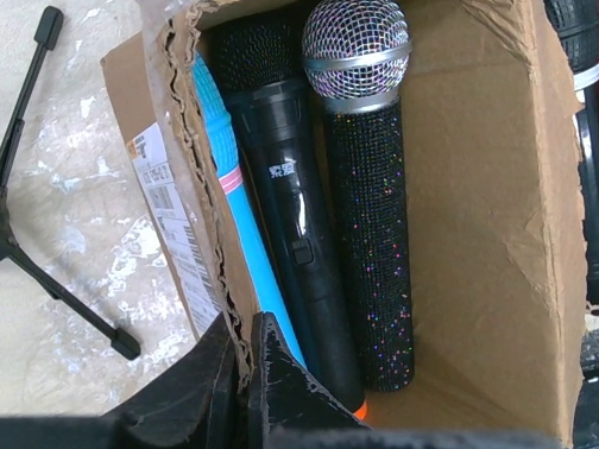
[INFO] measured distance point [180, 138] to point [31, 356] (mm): 281
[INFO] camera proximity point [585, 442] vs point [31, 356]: point [31, 356]
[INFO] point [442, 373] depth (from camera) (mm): 301
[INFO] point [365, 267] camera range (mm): 287
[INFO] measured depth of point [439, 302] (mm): 288
